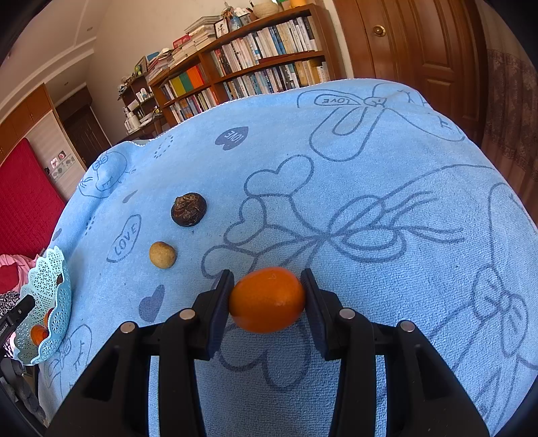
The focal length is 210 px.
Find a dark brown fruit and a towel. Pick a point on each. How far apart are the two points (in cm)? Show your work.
Dark brown fruit: at (188, 209), depth: about 20.2 cm
Towel: at (370, 188), depth: about 16.6 cm
Difference across the image: about 17.2 cm
Depth difference = 20.2 - 16.6 = 3.6 cm
Straight-line distance = sqrt(difference across the image^2 + depth difference^2) = sqrt(17.2^2 + 3.6^2) = 17.6 cm
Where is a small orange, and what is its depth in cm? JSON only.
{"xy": [267, 299], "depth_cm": 9.4}
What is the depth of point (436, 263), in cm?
10.4
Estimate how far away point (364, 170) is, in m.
0.182
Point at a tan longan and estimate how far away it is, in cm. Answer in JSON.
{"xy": [162, 254], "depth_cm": 16.9}
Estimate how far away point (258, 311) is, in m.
0.094
